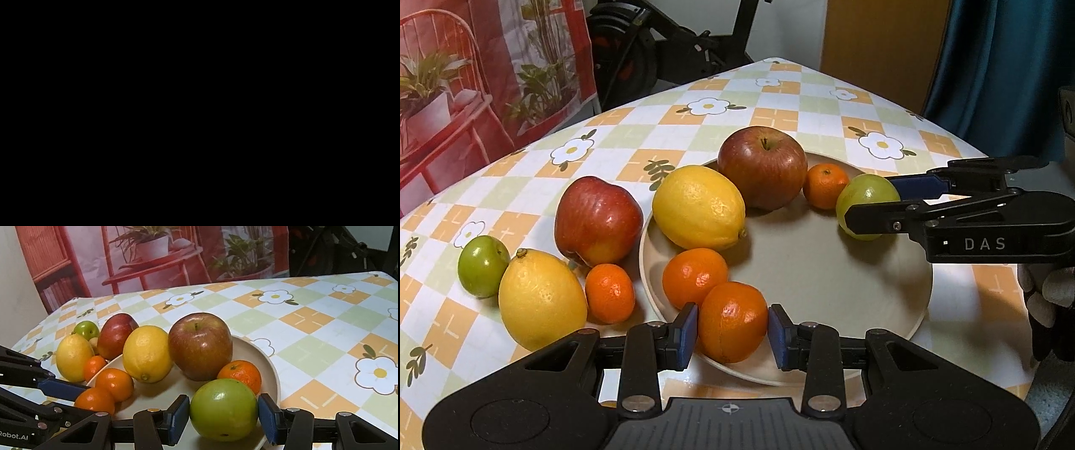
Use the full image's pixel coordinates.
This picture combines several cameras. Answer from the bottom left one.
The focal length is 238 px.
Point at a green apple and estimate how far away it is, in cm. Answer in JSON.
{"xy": [223, 414], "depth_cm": 12.5}
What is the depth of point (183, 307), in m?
0.405
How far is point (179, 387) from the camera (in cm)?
22.9
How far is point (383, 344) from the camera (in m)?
0.225
